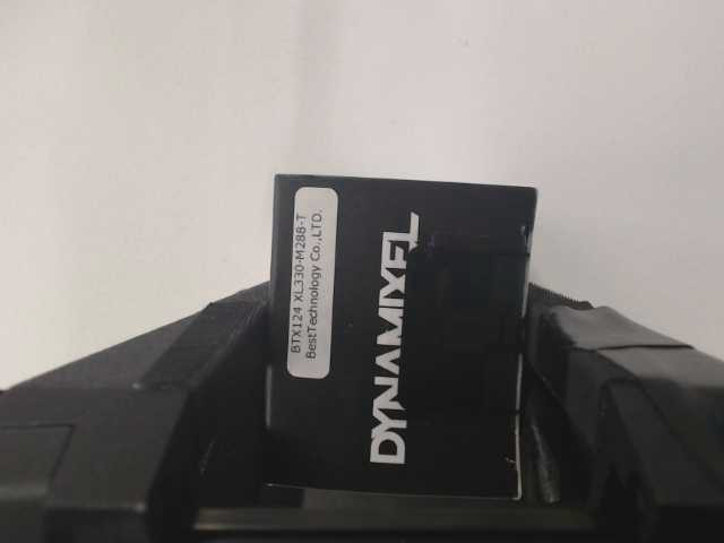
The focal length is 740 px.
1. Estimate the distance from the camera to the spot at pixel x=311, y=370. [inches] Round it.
5 in
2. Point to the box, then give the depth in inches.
x=398, y=339, 5 in
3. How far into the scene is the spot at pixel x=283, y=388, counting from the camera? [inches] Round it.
5 in
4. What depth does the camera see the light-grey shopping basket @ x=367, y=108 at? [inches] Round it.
no light-grey shopping basket visible
